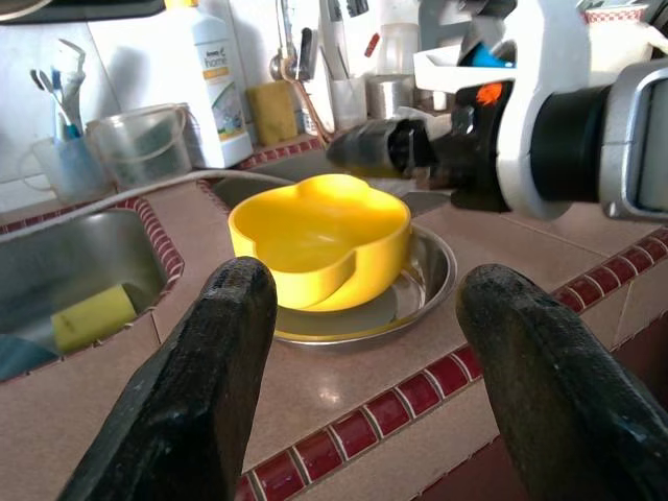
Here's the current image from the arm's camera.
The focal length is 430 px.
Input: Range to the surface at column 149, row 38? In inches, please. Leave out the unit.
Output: 22.8
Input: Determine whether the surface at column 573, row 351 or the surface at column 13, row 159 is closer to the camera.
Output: surface at column 573, row 351
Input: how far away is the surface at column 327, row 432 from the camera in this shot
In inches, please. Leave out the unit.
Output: 7.9
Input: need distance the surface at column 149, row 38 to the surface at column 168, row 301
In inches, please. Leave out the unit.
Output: 17.4
